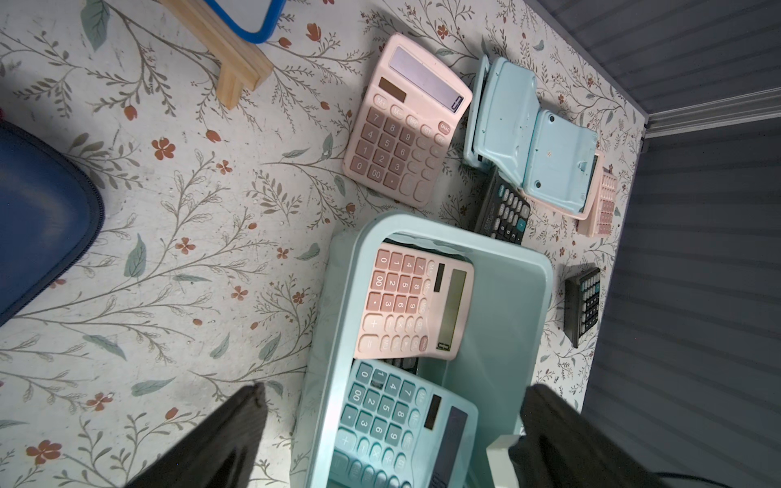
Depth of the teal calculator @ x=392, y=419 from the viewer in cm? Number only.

29.0

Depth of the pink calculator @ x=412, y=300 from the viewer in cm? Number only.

30.9

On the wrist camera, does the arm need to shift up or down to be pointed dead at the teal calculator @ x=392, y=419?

down

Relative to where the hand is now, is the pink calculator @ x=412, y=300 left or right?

right

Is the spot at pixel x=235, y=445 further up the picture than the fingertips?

no

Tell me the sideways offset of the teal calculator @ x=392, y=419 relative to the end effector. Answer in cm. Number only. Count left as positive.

-0.3

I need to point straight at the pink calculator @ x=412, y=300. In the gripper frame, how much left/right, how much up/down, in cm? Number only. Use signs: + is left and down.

(-2.6, 10.5)

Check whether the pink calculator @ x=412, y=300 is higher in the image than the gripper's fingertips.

yes

